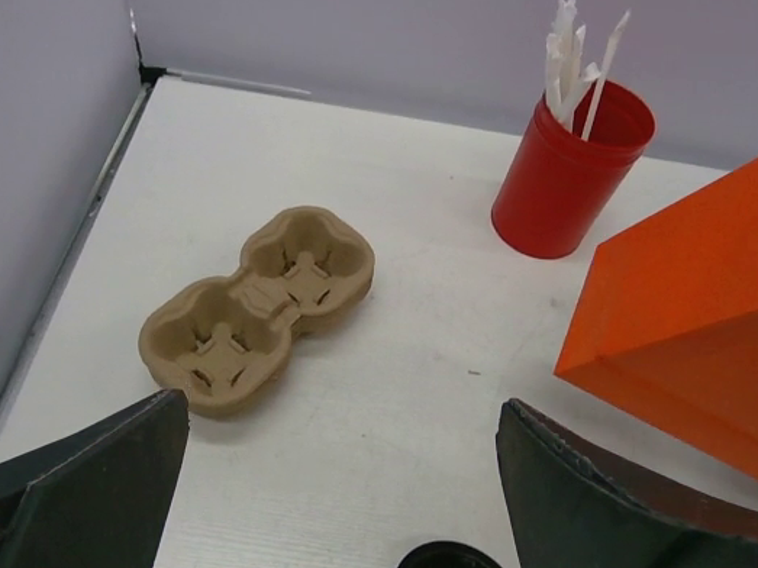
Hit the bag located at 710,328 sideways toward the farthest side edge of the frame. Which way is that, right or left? left
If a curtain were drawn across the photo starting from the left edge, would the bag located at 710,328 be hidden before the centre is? no
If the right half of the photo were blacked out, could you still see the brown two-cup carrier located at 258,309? yes
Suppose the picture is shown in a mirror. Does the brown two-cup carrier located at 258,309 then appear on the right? yes
